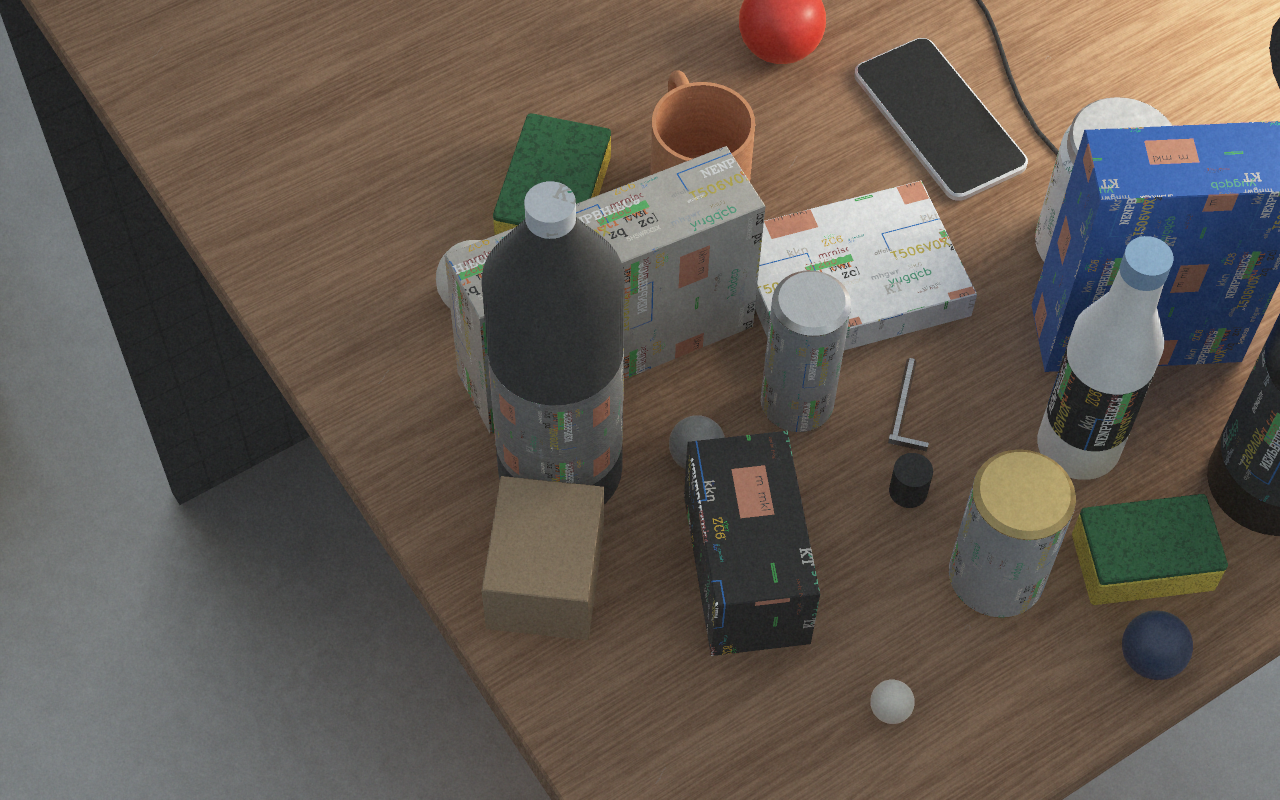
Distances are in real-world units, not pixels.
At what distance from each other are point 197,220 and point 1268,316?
2.648ft

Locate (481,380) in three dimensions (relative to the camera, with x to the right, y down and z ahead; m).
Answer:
(-0.109, -0.013, 1.472)

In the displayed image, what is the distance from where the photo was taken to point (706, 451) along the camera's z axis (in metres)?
1.428

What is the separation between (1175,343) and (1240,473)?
12.3cm

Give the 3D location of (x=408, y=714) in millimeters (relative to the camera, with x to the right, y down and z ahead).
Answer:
(-263, 357, 2420)

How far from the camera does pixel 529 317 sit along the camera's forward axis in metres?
1.283

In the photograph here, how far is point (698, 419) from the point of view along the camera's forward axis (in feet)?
4.878

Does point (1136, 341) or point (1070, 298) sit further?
point (1070, 298)

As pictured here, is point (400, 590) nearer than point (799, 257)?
No

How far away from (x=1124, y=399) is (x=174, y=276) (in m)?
1.145

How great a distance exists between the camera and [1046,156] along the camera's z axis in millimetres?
1660

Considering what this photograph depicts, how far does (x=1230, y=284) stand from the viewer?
1.472 metres

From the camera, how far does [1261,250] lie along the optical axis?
1.439 meters

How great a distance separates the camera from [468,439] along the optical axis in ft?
4.985

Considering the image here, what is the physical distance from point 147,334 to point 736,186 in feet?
3.308

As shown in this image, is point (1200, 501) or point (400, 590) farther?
point (400, 590)

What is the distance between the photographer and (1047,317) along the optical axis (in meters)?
1.538
